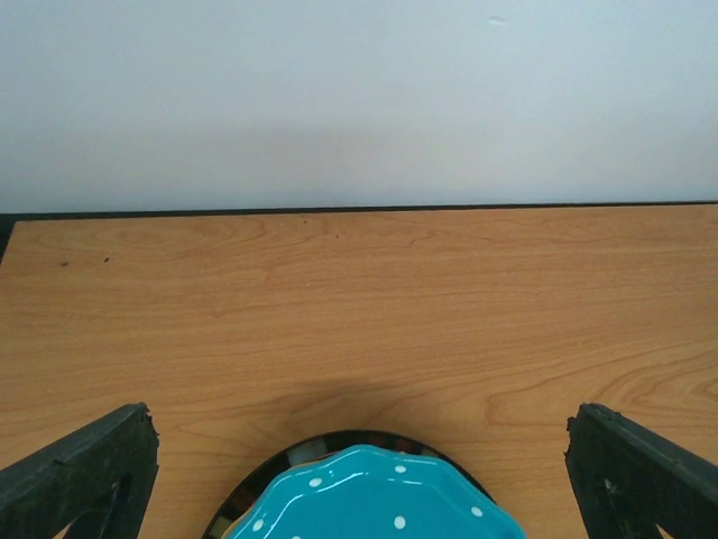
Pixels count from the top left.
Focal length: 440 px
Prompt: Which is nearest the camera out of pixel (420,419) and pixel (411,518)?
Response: Pixel (411,518)

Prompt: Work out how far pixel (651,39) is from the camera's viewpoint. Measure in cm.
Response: 30.2 cm

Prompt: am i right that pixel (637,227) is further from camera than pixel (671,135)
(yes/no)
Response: Yes

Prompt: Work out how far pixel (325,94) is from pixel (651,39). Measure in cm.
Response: 23.2 cm

